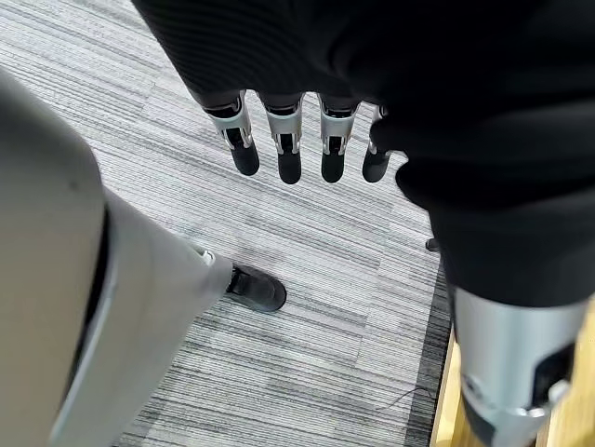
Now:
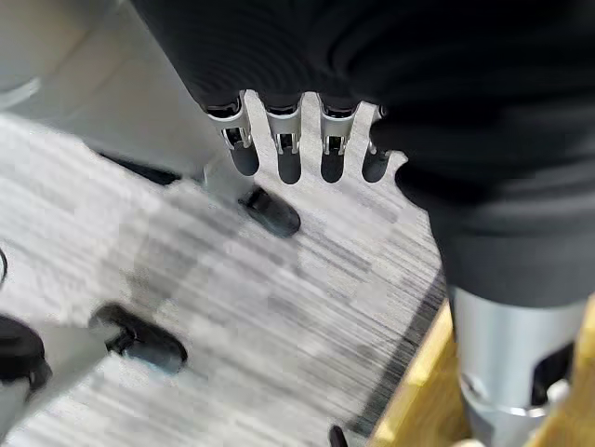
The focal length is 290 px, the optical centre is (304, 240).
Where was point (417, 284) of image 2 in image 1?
[415, 325]
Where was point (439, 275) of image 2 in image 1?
[433, 310]
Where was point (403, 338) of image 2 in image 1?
[416, 386]
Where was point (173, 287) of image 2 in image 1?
[156, 406]
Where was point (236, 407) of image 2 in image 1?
out of view
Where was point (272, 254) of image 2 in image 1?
[263, 335]
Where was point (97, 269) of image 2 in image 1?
hidden
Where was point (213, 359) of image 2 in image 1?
out of view
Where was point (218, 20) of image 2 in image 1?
on the gripper
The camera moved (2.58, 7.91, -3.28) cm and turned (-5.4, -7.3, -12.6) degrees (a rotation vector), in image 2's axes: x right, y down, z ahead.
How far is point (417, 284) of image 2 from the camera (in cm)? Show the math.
Same point in image 1: (415, 325)
Lens distortion: small
Without the rotation = (415, 325) rotated by (5.4, 7.3, 12.6) degrees = (436, 327)
Parallax in y = 327 - 284 = 43 px
Pixels from centre = 327 - 240 = 87 px
Depth = (focal length · move down - pixels from centre · move ahead) / parallax = (290 · 7.91 - 87 · (-3.28)) / 43 = (2293.9 - (-285.36)) / 43 = 2579.26 / 43 = 60.0 cm
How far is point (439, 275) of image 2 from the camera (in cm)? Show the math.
Same point in image 1: (433, 310)
Lens distortion: small
Without the rotation = (433, 310) rotated by (5.4, 7.3, 12.6) degrees = (459, 317)
Parallax in y = 317 - 275 = 42 px
Pixels from centre = 317 - 240 = 77 px
Depth = (focal length · move down - pixels from centre · move ahead) / parallax = (290 · 7.91 - 77 · (-3.28)) / 42 = (2293.9 - (-252.56)) / 42 = 2546.46 / 42 = 60.6 cm
